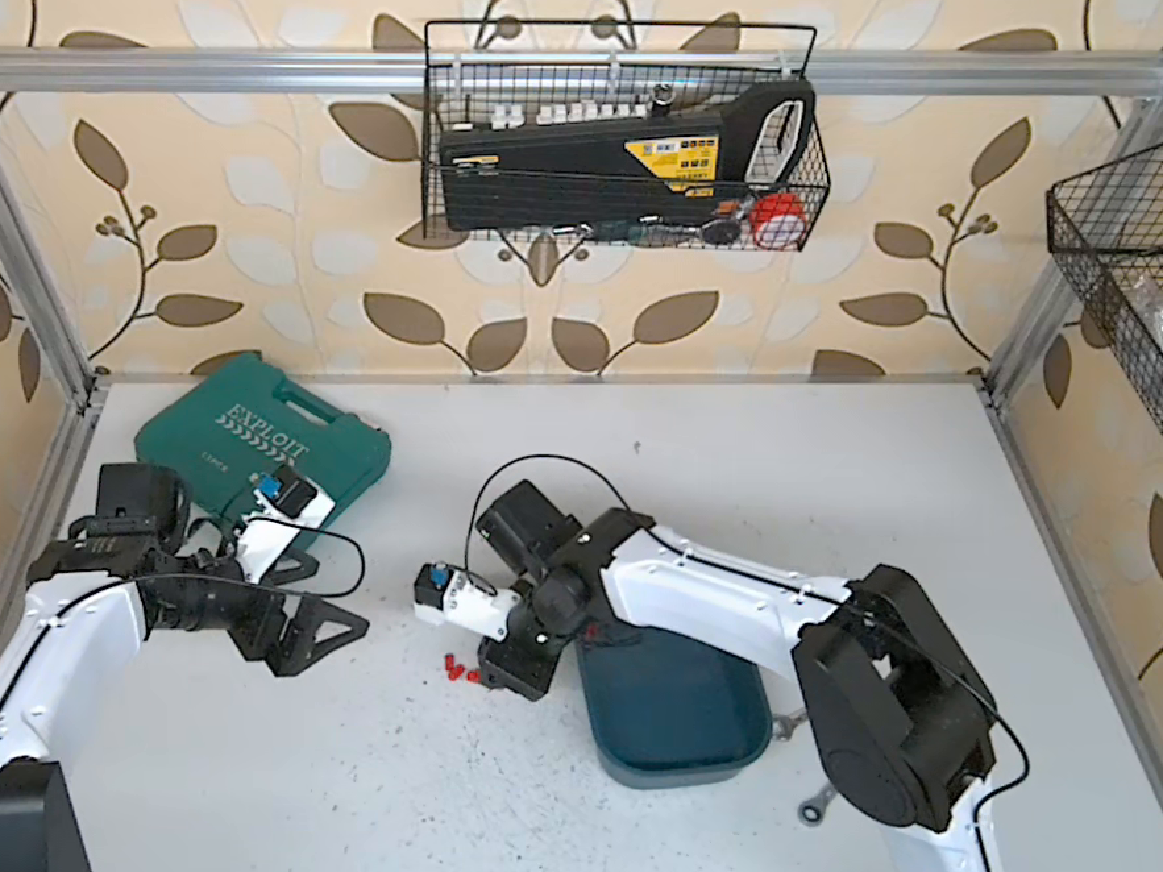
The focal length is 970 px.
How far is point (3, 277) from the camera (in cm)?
111.0
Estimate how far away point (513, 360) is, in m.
1.241
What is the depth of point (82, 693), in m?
0.538
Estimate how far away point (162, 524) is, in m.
0.727
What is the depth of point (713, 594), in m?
0.637
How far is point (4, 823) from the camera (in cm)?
43.1
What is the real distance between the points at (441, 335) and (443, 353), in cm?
3.0
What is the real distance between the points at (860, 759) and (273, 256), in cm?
84.0
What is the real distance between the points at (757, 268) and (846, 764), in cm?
71.6
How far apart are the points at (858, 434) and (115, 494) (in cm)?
86.8
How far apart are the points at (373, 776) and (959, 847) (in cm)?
51.8
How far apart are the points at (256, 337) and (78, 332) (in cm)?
22.6
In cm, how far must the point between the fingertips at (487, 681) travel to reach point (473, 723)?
4.3
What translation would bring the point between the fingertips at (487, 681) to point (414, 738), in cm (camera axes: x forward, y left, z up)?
-1.1, 7.1, -5.2
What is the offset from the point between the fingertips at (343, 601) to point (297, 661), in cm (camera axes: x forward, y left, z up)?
-9.3, 2.3, -3.5
